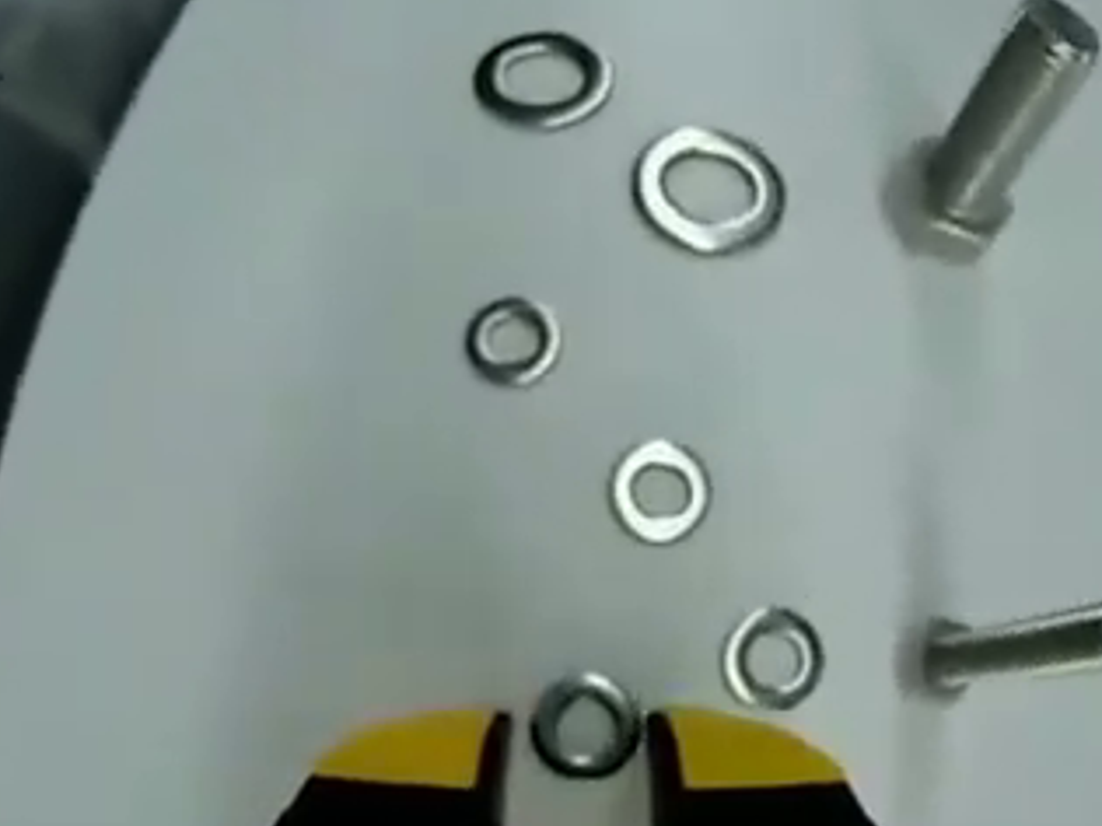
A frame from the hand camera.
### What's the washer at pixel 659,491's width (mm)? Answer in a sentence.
From the image, the width of the washer at pixel 659,491 is estimated at 20 mm.

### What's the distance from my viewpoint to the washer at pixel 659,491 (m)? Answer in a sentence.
Measured from the camera, the washer at pixel 659,491 is 0.140 m away.

